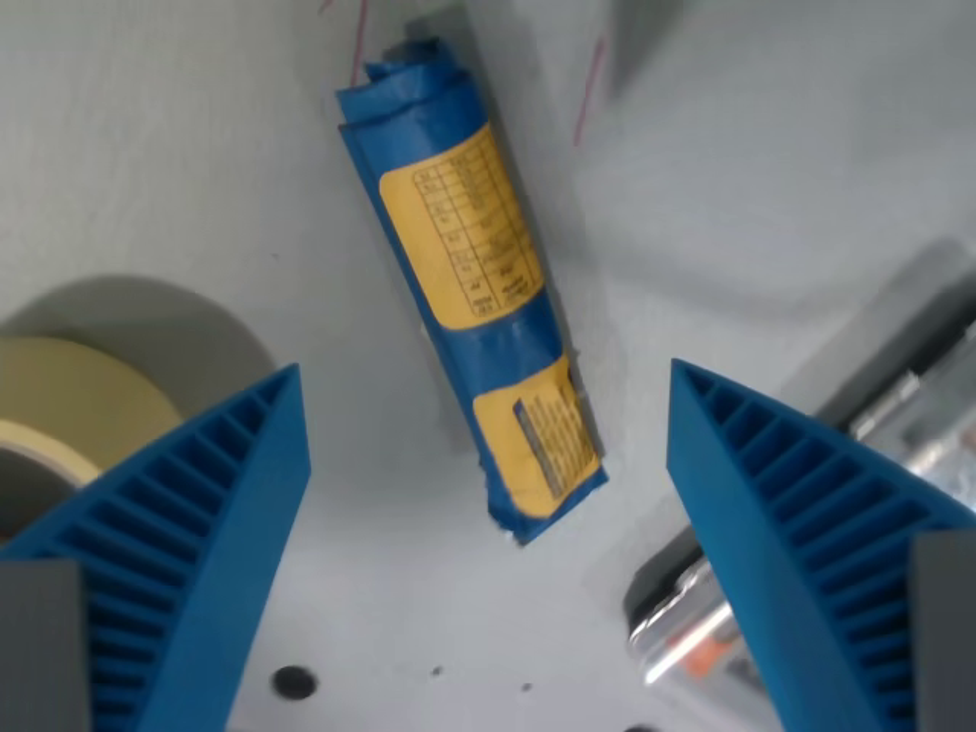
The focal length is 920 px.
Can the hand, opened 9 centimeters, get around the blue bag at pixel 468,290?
Yes

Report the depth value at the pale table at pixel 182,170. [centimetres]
26.8 centimeters

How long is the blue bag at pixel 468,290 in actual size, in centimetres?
14.7 centimeters

